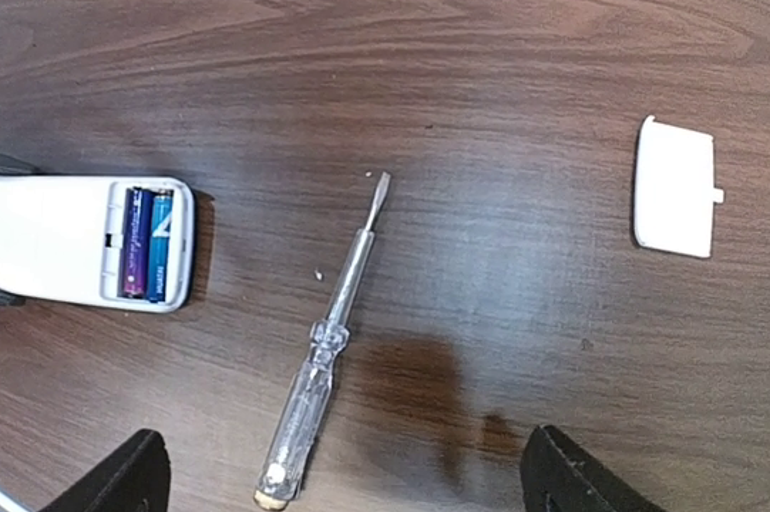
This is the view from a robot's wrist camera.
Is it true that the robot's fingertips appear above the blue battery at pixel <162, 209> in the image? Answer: No.
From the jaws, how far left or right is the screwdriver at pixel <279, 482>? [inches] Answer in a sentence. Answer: Lining my fingers up with the screwdriver at pixel <279, 482> takes a sideways move of 0.9 inches to the left.
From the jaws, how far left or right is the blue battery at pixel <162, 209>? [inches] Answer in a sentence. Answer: Lining my fingers up with the blue battery at pixel <162, 209> takes a sideways move of 2.8 inches to the left.
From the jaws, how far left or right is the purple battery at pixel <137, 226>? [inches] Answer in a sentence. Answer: Lining my fingers up with the purple battery at pixel <137, 226> takes a sideways move of 3.2 inches to the left.
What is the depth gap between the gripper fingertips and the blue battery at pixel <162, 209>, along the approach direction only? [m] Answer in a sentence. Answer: Only counting the approach direction, the blue battery at pixel <162, 209> is forward of the fingertip plane by 0.101 metres.
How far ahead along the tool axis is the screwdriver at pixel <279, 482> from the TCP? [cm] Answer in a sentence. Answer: The remaining forward travel before the fingers are even with the screwdriver at pixel <279, 482> is 3.6 centimetres.
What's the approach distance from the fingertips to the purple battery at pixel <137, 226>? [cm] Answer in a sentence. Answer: The remaining forward travel before the fingers are even with the purple battery at pixel <137, 226> is 9.5 centimetres.
